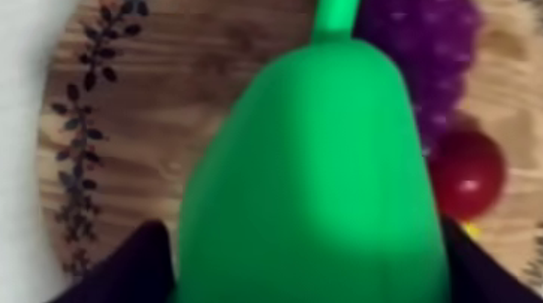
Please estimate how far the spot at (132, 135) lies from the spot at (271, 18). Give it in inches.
3.3 in
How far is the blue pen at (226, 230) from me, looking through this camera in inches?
not visible
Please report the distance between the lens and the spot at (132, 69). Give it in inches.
10.2 in
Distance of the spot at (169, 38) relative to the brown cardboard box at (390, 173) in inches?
not found
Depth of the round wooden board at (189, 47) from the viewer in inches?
10.3 in
